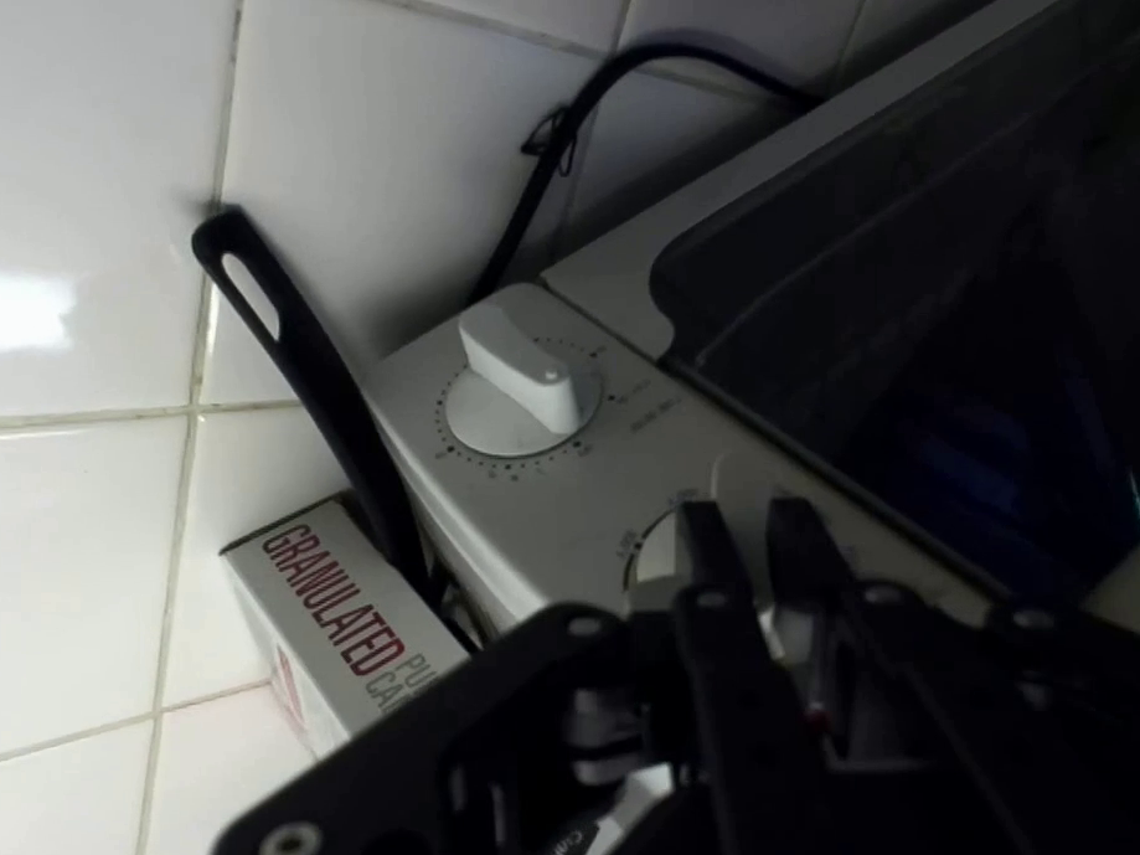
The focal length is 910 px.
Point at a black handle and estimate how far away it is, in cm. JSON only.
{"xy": [226, 236], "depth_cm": 22.2}
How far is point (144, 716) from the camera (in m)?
0.293
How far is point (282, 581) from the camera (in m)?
0.270
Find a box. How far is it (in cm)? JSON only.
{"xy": [359, 645], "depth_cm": 25.4}
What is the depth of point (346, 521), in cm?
28.7
